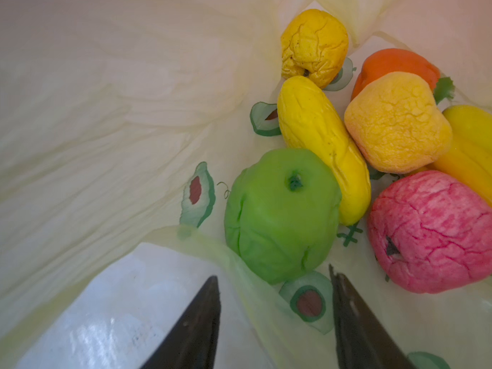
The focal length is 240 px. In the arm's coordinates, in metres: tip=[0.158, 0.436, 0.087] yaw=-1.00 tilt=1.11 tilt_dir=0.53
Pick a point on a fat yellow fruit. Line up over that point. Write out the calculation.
Fat yellow fruit: at (311, 124)
Spot straight below the gripper: (263, 308)
Error right in the image ≈ 0.031 m
Error up in the image ≈ 0.108 m
Image right, in the arm's axes = (cos(yaw), sin(yaw)) = (cos(-1.00), sin(-1.00)) = (0.540, -0.841)
Image up, in the arm's axes = (-sin(yaw), cos(yaw)) = (0.841, 0.540)
Move = error right × image right + error up × image up = 0.031 × (0.540, -0.841) + 0.108 × (0.841, 0.540) = (0.108, 0.032) m
Target = tip + move = (0.158, 0.436) + (0.108, 0.032) = (0.266, 0.468) m
Length of the move = √(0.108² + 0.032²) = 0.113 m
Lined up before the move (within 0.02 m)? 0.113 ≥ 0.02, so no
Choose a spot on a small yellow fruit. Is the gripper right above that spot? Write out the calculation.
Small yellow fruit: at (399, 128)
Spot straight below the gripper: (263, 308)
Error right in the image ≈ 0.081 m
Error up in the image ≈ 0.085 m
Image right, in the arm's axes = (cos(yaw), sin(yaw)) = (cos(-1.00), sin(-1.00)) = (0.540, -0.841)
Image up, in the arm's axes = (-sin(yaw), cos(yaw)) = (0.841, 0.540)
Move = error right × image right + error up × image up = 0.081 × (0.540, -0.841) + 0.085 × (0.841, 0.540) = (0.115, -0.022) m
Target = tip + move = (0.158, 0.436) + (0.115, -0.022) = (0.273, 0.414) m
Length of the move = √(0.115² + (-0.022)²) = 0.117 m
Lined up (within 0.02 m)? 0.117 ≥ 0.02, so no
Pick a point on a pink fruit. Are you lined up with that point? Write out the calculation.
Pink fruit: at (437, 236)
Spot straight below the gripper: (263, 308)
Error right in the image ≈ 0.092 m
Error up in the image ≈ 0.027 m
Image right, in the arm's axes = (cos(yaw), sin(yaw)) = (cos(-1.00), sin(-1.00)) = (0.540, -0.841)
Image up, in the arm's axes = (-sin(yaw), cos(yaw)) = (0.841, 0.540)
Move = error right × image right + error up × image up = 0.092 × (0.540, -0.841) + 0.027 × (0.841, 0.540) = (0.072, -0.063) m
Target = tip + move = (0.158, 0.436) + (0.072, -0.063) = (0.230, 0.373) m
Length of the move = √(0.072² + (-0.063)²) = 0.096 m
Lined up (within 0.02 m)? 0.096 ≥ 0.02, so no
